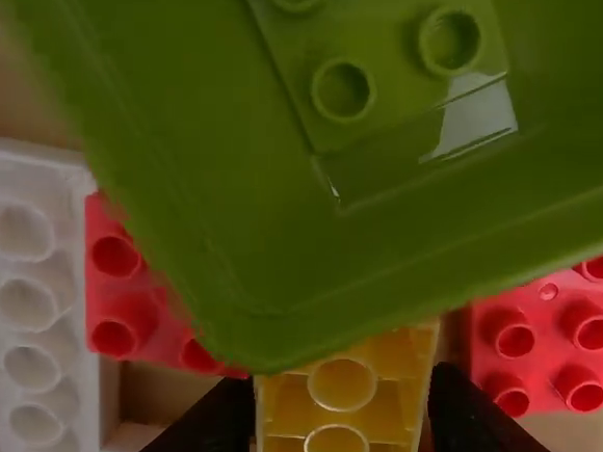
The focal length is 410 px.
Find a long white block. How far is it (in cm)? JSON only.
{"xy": [36, 351], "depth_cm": 9.2}
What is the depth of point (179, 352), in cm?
8.0
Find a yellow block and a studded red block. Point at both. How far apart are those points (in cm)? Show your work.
Yellow block: pixel (340, 418), depth ≈ 7.4 cm
Studded red block: pixel (546, 346), depth ≈ 8.6 cm
Difference across the image ≈ 4.5 cm
Depth difference = 8.6 - 7.4 = 1.2 cm
Total distance = √(difference across the image² + depth difference²) = √(4.5² + 1.2²) = 4.7 cm
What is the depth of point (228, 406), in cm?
7.4
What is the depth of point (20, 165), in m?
0.076
